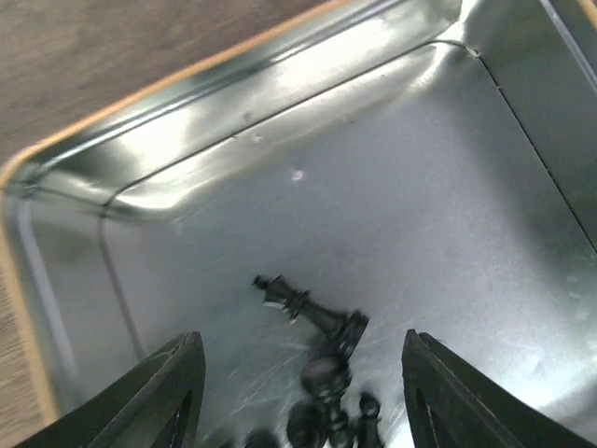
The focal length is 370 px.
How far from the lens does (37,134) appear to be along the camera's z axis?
0.576ft

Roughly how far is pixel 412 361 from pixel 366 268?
0.06m

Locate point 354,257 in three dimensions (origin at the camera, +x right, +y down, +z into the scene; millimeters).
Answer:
(24, 13, 148)

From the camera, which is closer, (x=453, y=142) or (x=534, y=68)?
(x=534, y=68)

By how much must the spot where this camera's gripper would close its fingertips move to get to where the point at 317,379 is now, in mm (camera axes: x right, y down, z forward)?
(6, 20, 33)

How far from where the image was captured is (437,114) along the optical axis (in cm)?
15.3

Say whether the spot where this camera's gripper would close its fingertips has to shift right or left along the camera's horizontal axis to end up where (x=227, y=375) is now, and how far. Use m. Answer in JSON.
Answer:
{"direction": "left", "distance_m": 0.030}

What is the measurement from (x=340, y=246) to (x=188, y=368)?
80 mm

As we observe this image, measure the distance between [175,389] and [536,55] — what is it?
0.15 m

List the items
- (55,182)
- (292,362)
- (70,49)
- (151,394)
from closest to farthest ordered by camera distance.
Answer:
1. (151,394)
2. (55,182)
3. (292,362)
4. (70,49)

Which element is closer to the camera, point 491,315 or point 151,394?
point 151,394

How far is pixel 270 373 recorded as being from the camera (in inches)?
5.73

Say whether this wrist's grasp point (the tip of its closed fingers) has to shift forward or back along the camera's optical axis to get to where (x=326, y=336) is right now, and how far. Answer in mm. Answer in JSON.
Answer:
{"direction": "forward", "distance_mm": 39}

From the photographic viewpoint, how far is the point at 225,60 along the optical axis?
0.358 feet

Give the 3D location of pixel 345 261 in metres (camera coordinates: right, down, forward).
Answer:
(0.020, 0.015, 0.148)

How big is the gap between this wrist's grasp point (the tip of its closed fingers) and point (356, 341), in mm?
42

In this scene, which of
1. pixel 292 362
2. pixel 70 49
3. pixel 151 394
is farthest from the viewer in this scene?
pixel 70 49

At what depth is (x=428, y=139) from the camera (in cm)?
15.2

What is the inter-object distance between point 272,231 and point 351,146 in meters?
0.05

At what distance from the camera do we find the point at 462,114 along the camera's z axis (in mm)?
151

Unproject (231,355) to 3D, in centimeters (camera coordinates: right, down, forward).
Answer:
(-2.6, 5.3, 14.8)

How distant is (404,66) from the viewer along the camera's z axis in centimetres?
15.6

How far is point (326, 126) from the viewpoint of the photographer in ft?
0.52

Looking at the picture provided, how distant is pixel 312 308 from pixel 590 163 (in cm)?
10.8

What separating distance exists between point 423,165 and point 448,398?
0.335 ft

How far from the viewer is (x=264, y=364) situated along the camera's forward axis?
0.479 feet

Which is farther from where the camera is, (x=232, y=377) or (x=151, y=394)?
(x=232, y=377)
